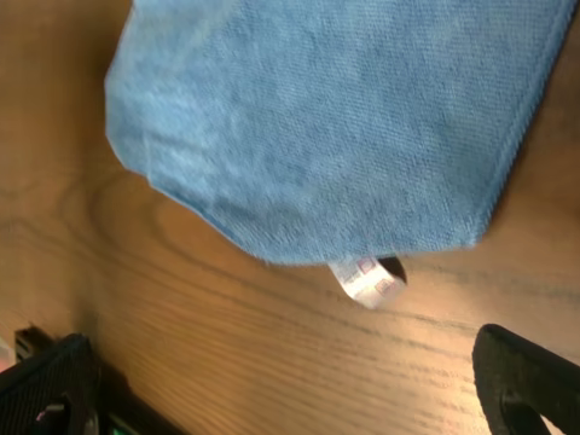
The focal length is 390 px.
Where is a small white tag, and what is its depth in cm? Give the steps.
Position in the image: (371, 285)
Edge pixels: (351, 296), (378, 262)
Size in the image = √((378 − 351)² + (296 − 262)²) = 43 px
Real size ≈ 1.9 cm
Depth = focal length × real size ÷ size in the image = 390 × 1.9 ÷ 43 = 17.2 cm
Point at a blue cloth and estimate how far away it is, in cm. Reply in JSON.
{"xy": [320, 116], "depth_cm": 19.0}
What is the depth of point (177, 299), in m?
0.286
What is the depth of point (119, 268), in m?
0.347
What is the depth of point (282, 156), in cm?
20.7
